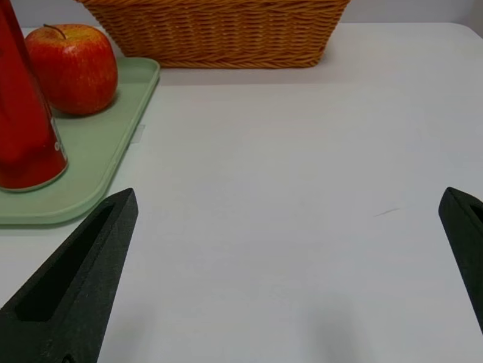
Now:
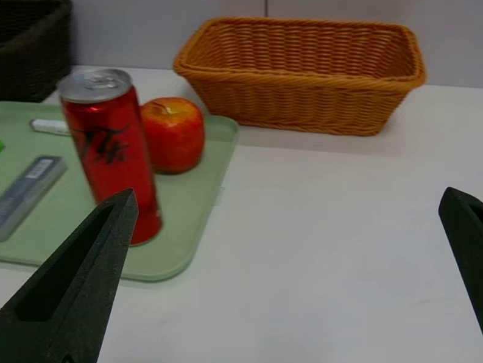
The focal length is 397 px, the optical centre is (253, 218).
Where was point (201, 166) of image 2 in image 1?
[115, 108]
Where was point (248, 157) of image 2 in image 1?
[172, 95]
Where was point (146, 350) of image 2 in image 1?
hidden
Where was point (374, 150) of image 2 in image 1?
[313, 79]
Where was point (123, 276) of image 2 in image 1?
[11, 224]
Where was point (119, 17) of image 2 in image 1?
out of view
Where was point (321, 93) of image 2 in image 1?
[248, 13]
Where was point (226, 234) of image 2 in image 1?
[147, 169]
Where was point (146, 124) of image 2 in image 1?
[35, 49]
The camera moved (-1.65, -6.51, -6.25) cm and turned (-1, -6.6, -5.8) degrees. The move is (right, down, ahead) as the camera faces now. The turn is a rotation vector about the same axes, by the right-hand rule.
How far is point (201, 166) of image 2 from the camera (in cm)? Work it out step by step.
Same point in image 1: (115, 108)
Lens distortion: small
With the camera's turn undone = (115, 108) rotated by (1, 6.6, 5.8) degrees = (176, 93)
Shift in y = 93 - 166 = -73 px
Pixels from centre = 93 - 218 = -125 px
Depth = (focal length * move down - pixels from centre * move ahead) / shift = (397 * (-6.51) - (-125) * (-6.25)) / (-73) = (-2584.47 - 781.25) / (-73) = -3365.72 / (-73) = 46.1 cm
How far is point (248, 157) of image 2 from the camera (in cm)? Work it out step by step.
Same point in image 1: (172, 95)
Lens distortion: small
With the camera's turn undone = (172, 95) rotated by (1, 6.6, 5.8) degrees = (231, 84)
Shift in y = 84 - 157 = -73 px
Pixels from centre = 84 - 218 = -134 px
Depth = (focal length * move down - pixels from centre * move ahead) / shift = (397 * (-6.51) - (-134) * (-6.25)) / (-73) = (-2584.47 - 837.5) / (-73) = -3421.97 / (-73) = 46.9 cm
